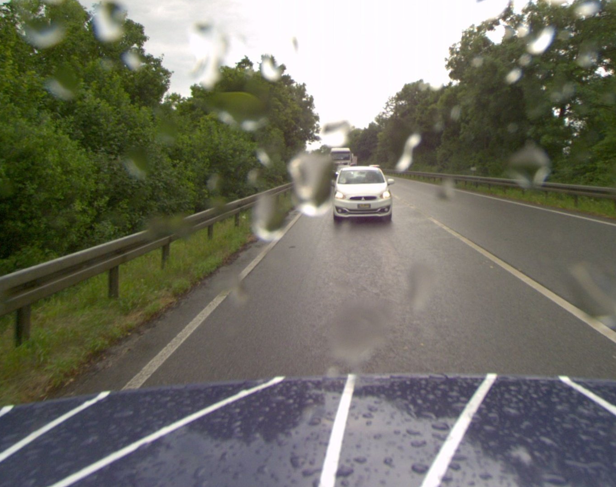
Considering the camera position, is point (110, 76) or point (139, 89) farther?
point (139, 89)

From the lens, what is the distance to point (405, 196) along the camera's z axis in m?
19.6

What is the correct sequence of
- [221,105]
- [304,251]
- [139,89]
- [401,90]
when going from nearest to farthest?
[304,251] → [139,89] → [221,105] → [401,90]

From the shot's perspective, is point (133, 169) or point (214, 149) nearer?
point (133, 169)

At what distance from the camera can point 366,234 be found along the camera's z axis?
972 centimetres

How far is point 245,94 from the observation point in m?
27.4

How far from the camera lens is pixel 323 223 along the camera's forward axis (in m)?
11.8

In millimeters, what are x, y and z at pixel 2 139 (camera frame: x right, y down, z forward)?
(-4092, -1443, 5920)

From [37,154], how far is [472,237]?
8.01m

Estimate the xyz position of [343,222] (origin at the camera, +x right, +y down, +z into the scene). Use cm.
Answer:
(104, -60, 1149)

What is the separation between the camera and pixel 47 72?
11.0 m

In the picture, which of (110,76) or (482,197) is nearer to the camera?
(110,76)

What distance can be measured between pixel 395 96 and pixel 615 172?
42.7 m

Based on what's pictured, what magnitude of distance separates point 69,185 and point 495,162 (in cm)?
2346

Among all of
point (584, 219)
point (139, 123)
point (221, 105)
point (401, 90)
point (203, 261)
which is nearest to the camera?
point (203, 261)

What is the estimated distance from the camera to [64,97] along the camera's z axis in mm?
9474

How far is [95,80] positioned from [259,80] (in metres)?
19.0

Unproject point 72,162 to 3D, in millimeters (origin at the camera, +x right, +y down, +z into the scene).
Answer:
(-3968, -1412, 7392)

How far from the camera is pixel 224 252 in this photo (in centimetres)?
800

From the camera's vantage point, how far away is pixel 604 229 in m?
8.92

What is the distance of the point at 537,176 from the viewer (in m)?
19.0

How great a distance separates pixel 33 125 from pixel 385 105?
53.0 m

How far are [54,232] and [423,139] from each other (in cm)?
4935
